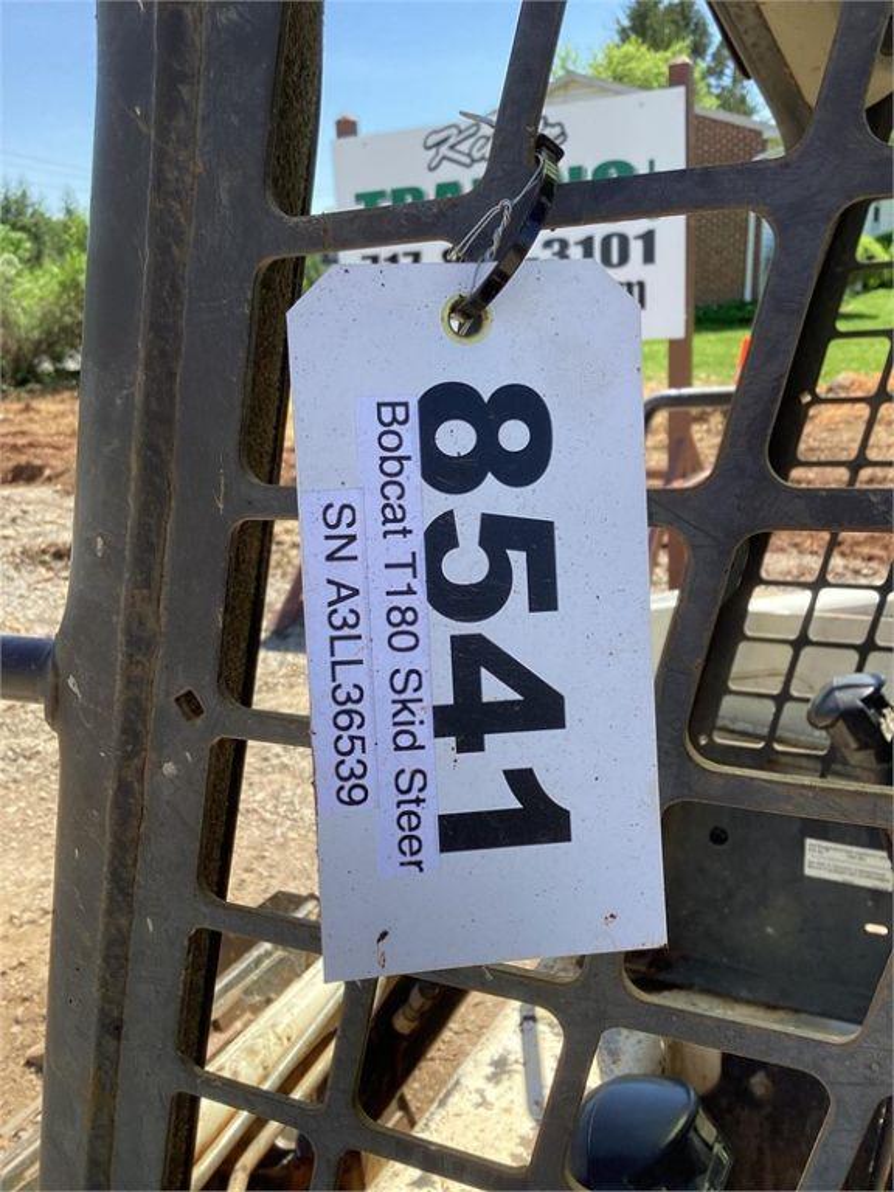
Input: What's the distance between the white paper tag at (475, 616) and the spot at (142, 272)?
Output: The distance is about 116 mm.
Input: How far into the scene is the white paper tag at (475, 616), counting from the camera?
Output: 355 mm, roughly.
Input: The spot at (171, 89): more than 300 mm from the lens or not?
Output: Yes.
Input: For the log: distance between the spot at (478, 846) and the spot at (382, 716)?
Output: Best guess: 37 mm.
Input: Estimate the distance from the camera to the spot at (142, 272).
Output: Around 381 mm.
